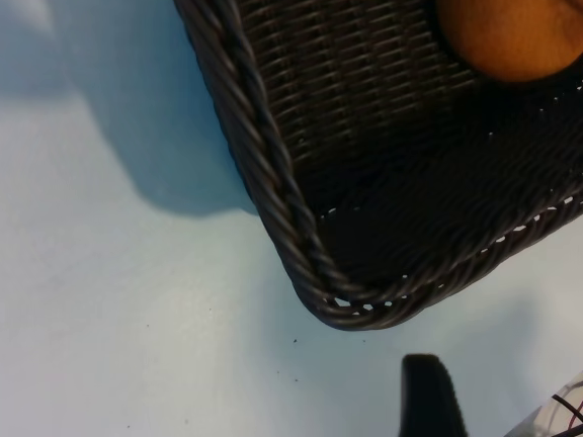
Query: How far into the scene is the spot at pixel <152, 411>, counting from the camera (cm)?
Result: About 24.4 centimeters.
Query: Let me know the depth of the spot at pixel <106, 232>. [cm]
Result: The camera is 22.2 centimeters from the spot at pixel <106, 232>.
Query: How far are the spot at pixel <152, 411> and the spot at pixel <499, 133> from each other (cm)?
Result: Just about 21.7 centimeters.
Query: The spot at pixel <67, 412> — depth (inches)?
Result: Approximately 8.9 inches.
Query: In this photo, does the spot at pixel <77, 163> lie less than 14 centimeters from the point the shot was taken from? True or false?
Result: False.
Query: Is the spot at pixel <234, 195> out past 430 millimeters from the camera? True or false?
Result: False.
